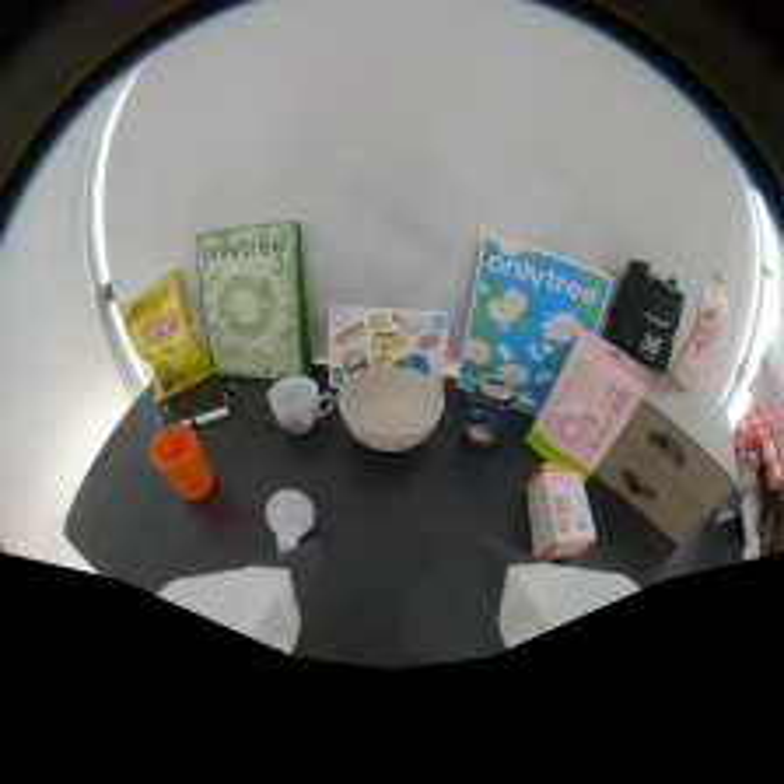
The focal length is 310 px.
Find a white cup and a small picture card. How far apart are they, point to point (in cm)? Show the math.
White cup: pixel (302, 411), depth ≈ 41.5 cm
Small picture card: pixel (362, 337), depth ≈ 51.9 cm
Gap in the image plane ≈ 14.2 cm
Depth gap = 51.9 - 41.5 = 10.4 cm
Straight-line distance = √(gap in the image plane² + depth gap²) = √(14.2² + 10.4²) = 17.6 cm
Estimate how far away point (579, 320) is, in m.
0.383
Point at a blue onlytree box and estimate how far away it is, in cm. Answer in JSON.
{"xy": [530, 306], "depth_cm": 41.5}
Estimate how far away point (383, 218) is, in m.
0.402
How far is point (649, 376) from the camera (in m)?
0.313
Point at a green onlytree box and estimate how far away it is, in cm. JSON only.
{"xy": [250, 278], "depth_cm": 44.3}
